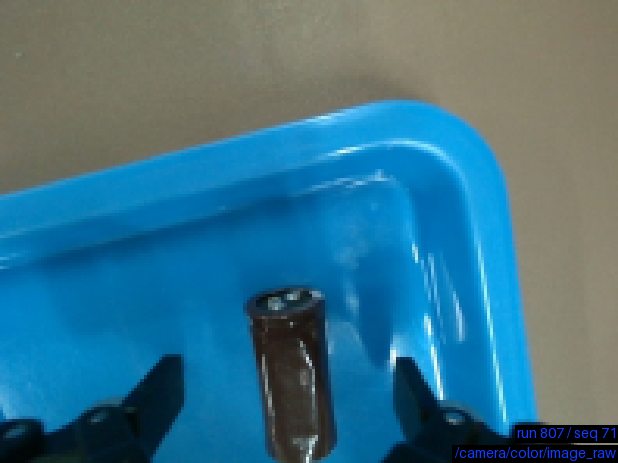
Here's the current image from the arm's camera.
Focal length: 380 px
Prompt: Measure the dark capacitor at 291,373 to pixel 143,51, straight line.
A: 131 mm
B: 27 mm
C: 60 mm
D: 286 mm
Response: A: 131 mm

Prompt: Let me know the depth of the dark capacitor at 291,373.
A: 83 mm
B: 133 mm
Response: B: 133 mm

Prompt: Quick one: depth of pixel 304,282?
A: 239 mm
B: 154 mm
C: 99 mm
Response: B: 154 mm

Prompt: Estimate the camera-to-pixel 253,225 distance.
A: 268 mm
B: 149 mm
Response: B: 149 mm

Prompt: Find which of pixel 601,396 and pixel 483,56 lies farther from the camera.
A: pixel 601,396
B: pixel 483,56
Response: A: pixel 601,396

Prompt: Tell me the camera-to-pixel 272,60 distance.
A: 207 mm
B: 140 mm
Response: B: 140 mm

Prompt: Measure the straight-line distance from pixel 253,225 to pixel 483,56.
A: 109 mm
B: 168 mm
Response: A: 109 mm

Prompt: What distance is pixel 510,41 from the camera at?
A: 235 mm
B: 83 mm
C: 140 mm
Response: C: 140 mm

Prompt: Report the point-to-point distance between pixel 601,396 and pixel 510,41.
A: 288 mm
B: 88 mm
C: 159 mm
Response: C: 159 mm

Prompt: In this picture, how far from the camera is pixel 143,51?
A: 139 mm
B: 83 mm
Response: A: 139 mm

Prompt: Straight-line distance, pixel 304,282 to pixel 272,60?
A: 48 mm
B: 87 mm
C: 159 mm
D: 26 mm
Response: B: 87 mm

